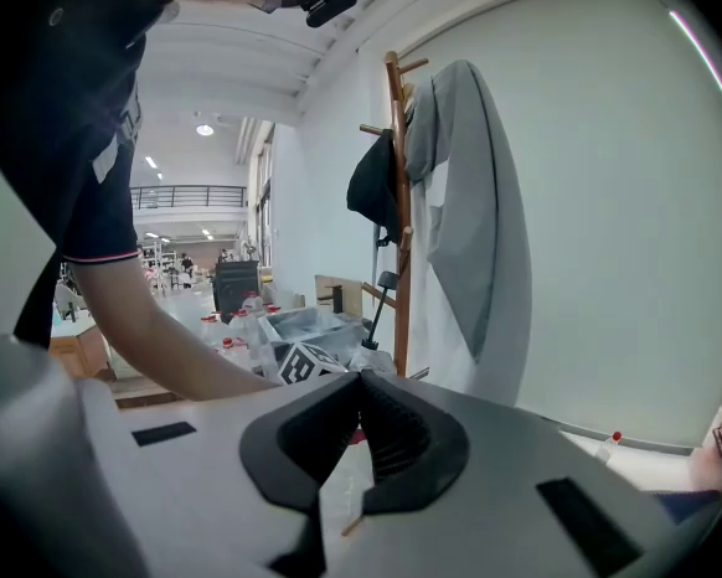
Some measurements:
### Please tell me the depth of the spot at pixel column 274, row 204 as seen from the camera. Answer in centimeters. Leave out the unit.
237.4

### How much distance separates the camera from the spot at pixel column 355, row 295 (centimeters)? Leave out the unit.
106.5

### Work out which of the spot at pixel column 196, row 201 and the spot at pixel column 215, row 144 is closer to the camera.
spot at pixel column 215, row 144

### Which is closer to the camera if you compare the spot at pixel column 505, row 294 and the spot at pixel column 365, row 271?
spot at pixel column 505, row 294

